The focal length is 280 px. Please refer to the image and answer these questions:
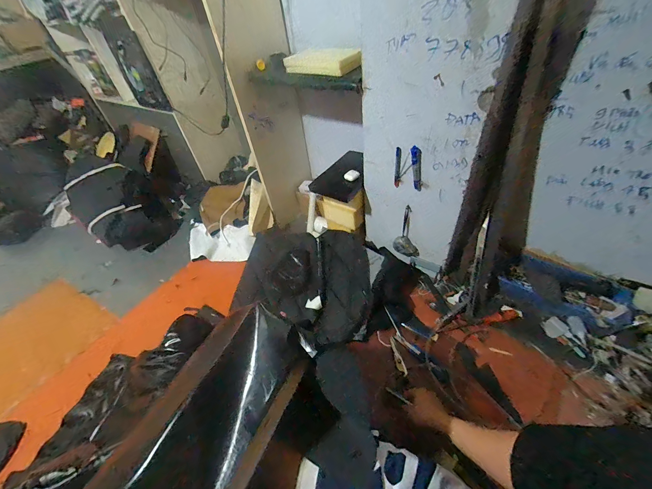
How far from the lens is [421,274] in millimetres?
1062

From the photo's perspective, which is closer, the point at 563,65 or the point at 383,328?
the point at 563,65

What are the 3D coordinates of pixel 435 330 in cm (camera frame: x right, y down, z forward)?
(35.9, 28.1, 90.6)

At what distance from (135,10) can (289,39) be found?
529mm

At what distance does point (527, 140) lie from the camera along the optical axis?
761mm

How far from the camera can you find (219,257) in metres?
1.269

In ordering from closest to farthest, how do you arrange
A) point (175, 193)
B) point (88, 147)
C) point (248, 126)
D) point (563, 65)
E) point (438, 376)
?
point (563, 65)
point (438, 376)
point (248, 126)
point (175, 193)
point (88, 147)

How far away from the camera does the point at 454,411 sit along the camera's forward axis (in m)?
0.747

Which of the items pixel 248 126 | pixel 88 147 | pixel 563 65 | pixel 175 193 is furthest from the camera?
pixel 88 147

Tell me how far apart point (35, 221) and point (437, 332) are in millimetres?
2196

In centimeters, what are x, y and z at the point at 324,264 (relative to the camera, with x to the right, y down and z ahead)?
(-0.7, 7.2, 102.3)

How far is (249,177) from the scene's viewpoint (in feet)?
4.340

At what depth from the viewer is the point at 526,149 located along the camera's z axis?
2.584 feet

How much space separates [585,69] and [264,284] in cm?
106.8

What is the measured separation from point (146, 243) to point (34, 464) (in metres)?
0.870

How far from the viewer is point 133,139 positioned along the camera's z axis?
1500 millimetres

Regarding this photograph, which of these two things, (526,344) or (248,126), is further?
(248,126)

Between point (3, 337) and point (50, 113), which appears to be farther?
point (50, 113)

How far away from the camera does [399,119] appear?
747mm

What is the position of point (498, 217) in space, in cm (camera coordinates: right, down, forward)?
(59.0, -9.2, 94.8)

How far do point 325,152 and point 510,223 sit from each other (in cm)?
79.3

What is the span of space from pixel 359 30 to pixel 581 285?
1065mm

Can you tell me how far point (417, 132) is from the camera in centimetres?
74.2
